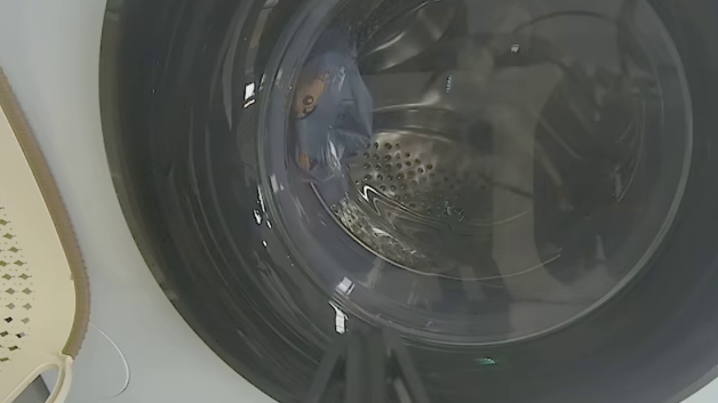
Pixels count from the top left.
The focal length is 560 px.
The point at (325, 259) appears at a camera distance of 0.443 m.
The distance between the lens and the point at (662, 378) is 0.369 m.
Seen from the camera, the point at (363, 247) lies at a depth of 0.452 m.
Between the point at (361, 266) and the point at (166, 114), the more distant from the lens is the point at (361, 266).
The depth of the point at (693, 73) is 0.317 m.
